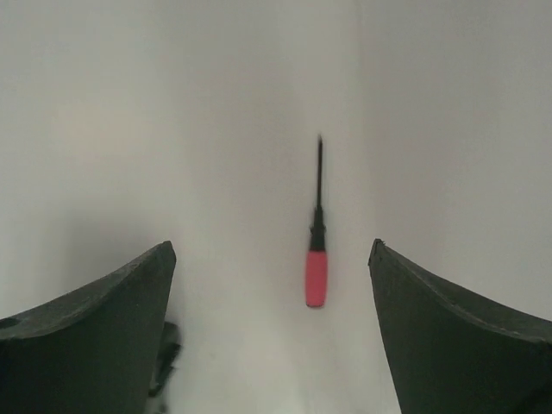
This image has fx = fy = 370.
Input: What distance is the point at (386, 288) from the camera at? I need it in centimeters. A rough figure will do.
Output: Looks like 12 centimeters.
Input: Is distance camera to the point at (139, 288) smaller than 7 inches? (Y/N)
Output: Y
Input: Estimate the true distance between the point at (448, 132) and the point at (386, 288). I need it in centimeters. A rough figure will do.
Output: I get 27 centimeters.
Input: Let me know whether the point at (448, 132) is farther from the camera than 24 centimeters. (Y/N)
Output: Y
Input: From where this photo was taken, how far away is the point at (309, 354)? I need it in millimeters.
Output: Around 396 millimeters.
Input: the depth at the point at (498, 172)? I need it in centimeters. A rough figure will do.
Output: It's about 35 centimeters away.
